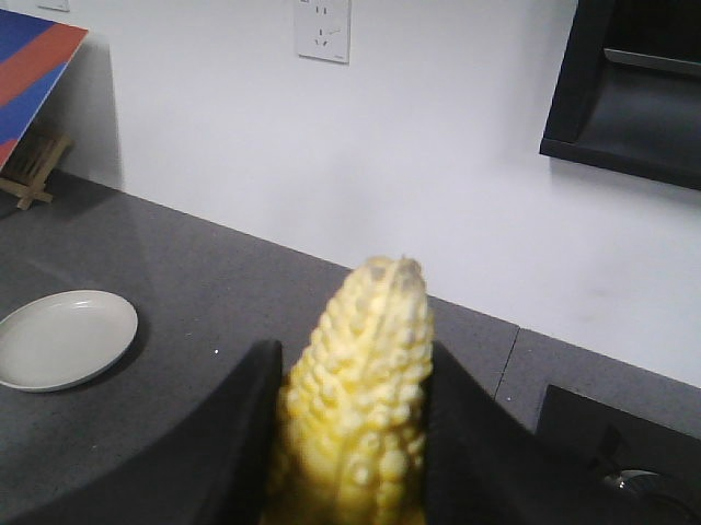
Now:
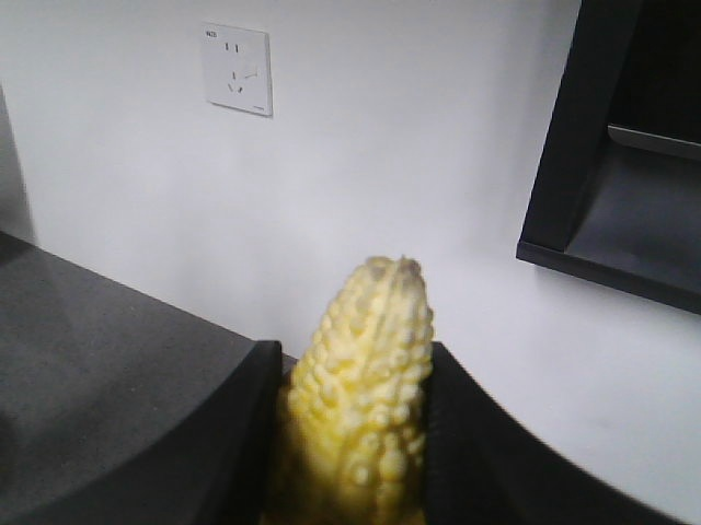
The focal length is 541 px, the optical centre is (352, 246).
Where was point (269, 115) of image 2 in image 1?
[347, 63]
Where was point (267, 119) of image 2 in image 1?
[345, 66]
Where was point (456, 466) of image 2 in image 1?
on the gripper
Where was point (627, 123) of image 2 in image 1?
[618, 45]
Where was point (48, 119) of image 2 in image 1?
[150, 77]
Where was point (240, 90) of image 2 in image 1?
[325, 43]
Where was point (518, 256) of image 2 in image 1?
[541, 151]
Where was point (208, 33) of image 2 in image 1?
[302, 0]
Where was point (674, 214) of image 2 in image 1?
[650, 110]
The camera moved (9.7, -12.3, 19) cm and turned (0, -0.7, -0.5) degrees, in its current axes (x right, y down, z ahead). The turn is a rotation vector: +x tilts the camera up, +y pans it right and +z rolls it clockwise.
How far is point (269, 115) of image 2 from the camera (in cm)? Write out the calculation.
Match in image 1: (347, 63)
Lens distortion: small
With the camera's turn undone = (347, 63) rotated by (0, 0.7, 0.5) degrees = (355, 63)
Shift in x = 355 - 269 = 86 px
Pixels from centre = 355 - 352 = 3 px
Depth = (focal length * move right - pixels from centre * move ahead) / shift = (541 * 9.7 - 3 * 19) / 86 = (5247.7 - 57) / 86 = 5190.7 / 86 = 60.4 cm
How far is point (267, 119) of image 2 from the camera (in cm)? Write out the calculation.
Match in image 1: (345, 66)
Lens distortion: small
With the camera's turn undone = (345, 66) rotated by (0, 0.7, 0.5) degrees = (353, 66)
Shift in x = 353 - 267 = 86 px
Pixels from centre = 353 - 352 = 1 px
Depth = (focal length * move right - pixels from centre * move ahead) / shift = (541 * 9.7 - 1 * 19) / 86 = (5247.7 - 19) / 86 = 5228.7 / 86 = 60.8 cm
